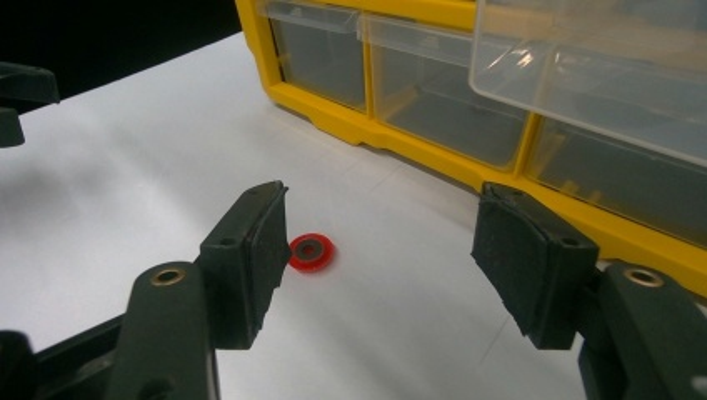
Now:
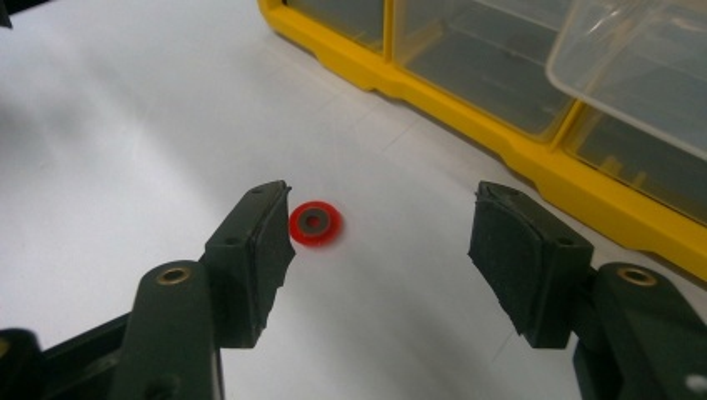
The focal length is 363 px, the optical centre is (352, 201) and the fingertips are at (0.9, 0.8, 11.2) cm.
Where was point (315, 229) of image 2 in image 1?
[310, 256]
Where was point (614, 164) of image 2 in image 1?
[572, 186]
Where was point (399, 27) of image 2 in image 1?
[378, 89]
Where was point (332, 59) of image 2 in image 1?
[324, 120]
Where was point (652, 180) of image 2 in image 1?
[607, 197]
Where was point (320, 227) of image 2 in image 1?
[315, 254]
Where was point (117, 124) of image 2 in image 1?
[135, 181]
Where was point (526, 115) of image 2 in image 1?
[491, 152]
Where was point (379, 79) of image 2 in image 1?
[364, 132]
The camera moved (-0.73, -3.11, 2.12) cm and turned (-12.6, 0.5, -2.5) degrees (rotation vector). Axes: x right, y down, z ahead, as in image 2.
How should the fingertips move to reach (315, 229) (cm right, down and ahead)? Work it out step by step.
Same point in image 1: (310, 256)
Lens distortion: small
Without the rotation = (310, 256) rotated by (12.6, -0.5, 2.5) degrees = (307, 174)
Shift in y = 174 - 229 = -55 px
Pixels from centre = 174 - 201 = -27 px
Depth = (focal length * move down - pixels from centre * move ahead) / shift = (363 * (-3.11) - (-27) * 2.12) / (-55) = (-1128.93 - (-57.24)) / (-55) = -1071.69 / (-55) = 19.5 cm
Right of the camera = (x - centre x) * depth / focal length = (315 - 352) * 19.5 / 363 = -2.0 cm
Down from the camera = (y - centre y) * depth / focal length = (229 - 201) * 19.5 / 363 = 1.5 cm
Offset = (right, down, depth) - fingertips = (-2.0, 1.5, 19.5) - (0.9, 0.8, 11.2) = (-2.9, 0.7, 8.3) cm
If I closed now, would that point be between the fingertips? no
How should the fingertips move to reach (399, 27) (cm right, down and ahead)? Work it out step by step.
Same point in image 1: (378, 89)
Lens distortion: small
Without the rotation = (378, 89) rotated by (12.6, -0.5, 2.5) degrees = (384, -5)
Shift in y = -5 - 27 = -32 px
Pixels from centre = -5 - 201 = -206 px
Depth = (focal length * move down - pixels from centre * move ahead) / shift = (363 * (-3.11) - (-206) * 2.12) / (-32) = (-1128.93 - (-436.72)) / (-32) = -692.21 / (-32) = 21.6 cm
Right of the camera = (x - centre x) * depth / focal length = (399 - 352) * 21.6 / 363 = 2.8 cm
Down from the camera = (y - centre y) * depth / focal length = (27 - 201) * 21.6 / 363 = -10.4 cm
Offset = (right, down, depth) - fingertips = (2.8, -10.4, 21.6) - (0.9, 0.8, 11.2) = (1.9, -11.2, 10.4) cm
If I closed now, would that point be between the fingertips? no
